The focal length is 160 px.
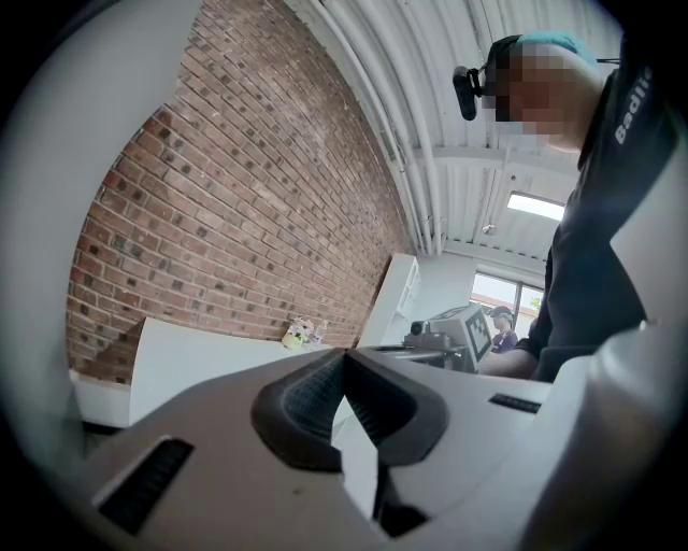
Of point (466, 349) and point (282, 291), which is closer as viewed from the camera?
point (466, 349)

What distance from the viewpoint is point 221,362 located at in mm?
476

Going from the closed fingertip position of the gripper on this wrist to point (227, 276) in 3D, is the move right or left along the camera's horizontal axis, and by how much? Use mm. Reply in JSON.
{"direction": "left", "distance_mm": 532}

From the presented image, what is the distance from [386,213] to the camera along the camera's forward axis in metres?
1.723

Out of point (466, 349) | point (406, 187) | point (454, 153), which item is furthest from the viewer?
point (406, 187)

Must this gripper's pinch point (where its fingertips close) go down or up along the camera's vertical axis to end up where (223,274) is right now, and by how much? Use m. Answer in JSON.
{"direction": "up", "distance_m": 0.040}

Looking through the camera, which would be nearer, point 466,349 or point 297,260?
point 466,349

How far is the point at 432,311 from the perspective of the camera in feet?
9.029

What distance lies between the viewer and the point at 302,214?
2.903 feet

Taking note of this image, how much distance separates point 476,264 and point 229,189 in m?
3.774

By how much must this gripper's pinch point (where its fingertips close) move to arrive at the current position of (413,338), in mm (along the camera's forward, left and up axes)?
(111, -94, -45)

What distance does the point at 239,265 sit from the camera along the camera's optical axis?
67.1cm

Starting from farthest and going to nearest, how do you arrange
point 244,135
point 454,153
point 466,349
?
1. point 454,153
2. point 244,135
3. point 466,349

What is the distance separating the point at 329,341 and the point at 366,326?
0.559 meters

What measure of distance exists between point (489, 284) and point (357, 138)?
3.643 meters

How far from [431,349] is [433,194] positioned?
200.8 cm

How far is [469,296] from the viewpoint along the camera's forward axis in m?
2.585

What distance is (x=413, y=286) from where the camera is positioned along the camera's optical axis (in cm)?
208.5

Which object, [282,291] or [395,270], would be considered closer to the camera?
[282,291]

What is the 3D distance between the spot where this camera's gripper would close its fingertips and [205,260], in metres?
0.735

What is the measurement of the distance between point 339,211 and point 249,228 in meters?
0.643

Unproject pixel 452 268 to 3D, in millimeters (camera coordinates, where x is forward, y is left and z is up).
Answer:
(2871, -2123, 69)

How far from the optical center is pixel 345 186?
43.50 inches

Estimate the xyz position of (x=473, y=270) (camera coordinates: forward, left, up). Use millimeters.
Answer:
(2690, -2520, 26)

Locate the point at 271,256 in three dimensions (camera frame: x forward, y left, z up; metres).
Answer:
(0.796, 0.377, 0.079)

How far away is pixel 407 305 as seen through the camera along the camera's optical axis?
2.099 m

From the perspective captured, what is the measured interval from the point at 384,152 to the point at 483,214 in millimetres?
1848
